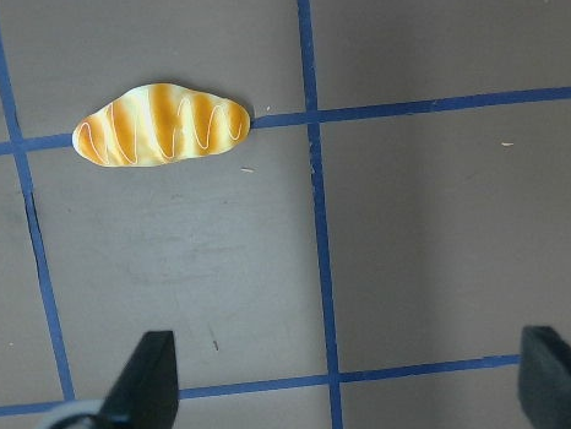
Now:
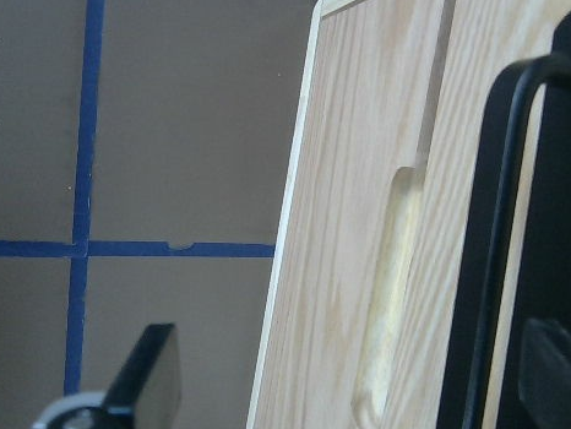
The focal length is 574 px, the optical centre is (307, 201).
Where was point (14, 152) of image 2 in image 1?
[557, 20]
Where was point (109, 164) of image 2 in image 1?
out of view
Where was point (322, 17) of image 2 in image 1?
out of view
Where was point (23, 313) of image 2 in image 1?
[566, 141]
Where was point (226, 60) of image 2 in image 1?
out of view
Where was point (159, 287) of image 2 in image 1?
out of view
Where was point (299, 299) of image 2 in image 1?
out of view
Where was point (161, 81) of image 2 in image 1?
out of view
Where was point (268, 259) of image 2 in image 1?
out of view
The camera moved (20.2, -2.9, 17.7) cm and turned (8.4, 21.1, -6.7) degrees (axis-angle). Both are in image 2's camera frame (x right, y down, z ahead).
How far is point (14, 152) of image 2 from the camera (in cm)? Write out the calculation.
Match in image 1: (557, 20)
Lens distortion: small
Corrected for the turn = (557, 20) rotated by (-8.4, -21.1, 6.7) degrees = (340, 136)
Shift in x = 340 - 14 = 326 px
Pixels from centre = 340 - 307 = 33 px
Depth = (focal length * move right - pixels from centre * move ahead) / shift = (574 * 20.2 - 33 * 17.7) / 326 = (11594.8 - 584.1) / 326 = 11010.7 / 326 = 33.8 cm
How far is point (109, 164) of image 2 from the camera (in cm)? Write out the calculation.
Match in image 1: out of view, so can't triangulate
Depth: about 35.7 cm
